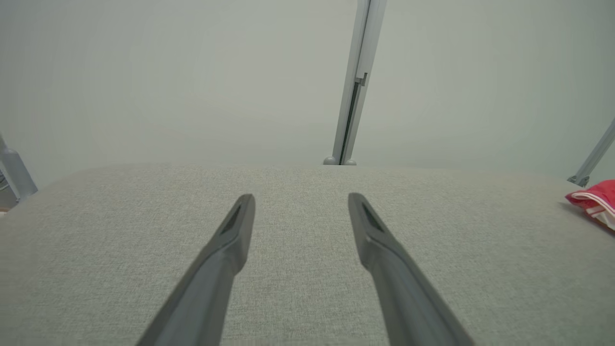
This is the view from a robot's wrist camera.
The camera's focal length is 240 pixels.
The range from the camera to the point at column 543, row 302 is 21.4 cm.
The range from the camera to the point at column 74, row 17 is 51.7 cm.
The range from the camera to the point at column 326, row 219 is 29.0 cm.
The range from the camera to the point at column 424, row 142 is 78.4 cm.
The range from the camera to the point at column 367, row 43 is 61.7 cm.
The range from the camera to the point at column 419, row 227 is 29.2 cm.
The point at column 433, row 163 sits 81.7 cm from the camera.
